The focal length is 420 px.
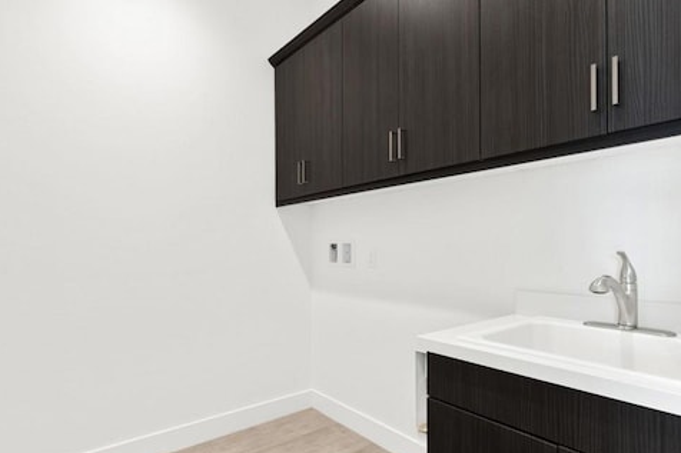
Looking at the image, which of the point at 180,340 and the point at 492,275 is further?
the point at 180,340

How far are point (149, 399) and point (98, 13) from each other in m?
2.00

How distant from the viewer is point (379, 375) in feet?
7.67

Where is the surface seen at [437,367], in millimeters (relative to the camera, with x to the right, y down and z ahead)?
(298, 438, 1271)

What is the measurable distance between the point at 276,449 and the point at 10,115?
210 cm

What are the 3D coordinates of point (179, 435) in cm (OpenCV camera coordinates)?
(-90, 117, 232)

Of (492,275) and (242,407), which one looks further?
(242,407)

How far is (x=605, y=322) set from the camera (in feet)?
4.67

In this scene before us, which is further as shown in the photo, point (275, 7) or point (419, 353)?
point (275, 7)

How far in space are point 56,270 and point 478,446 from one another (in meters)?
2.00

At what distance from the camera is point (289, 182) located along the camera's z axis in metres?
2.63

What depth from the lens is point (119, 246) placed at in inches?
87.1

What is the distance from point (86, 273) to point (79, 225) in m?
0.24

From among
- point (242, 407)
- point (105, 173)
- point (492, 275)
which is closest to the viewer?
point (492, 275)

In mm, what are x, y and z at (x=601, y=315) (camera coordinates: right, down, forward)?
(913, 312, 1438)

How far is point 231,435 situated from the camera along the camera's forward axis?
2.49 m

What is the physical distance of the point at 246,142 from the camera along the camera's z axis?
2.67 m

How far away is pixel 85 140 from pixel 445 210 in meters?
1.80

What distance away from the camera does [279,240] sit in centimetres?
278

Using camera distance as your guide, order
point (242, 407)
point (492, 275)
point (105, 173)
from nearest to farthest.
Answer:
point (492, 275), point (105, 173), point (242, 407)

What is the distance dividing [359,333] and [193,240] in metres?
1.11

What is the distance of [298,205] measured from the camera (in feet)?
9.43

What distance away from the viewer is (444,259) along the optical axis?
201cm
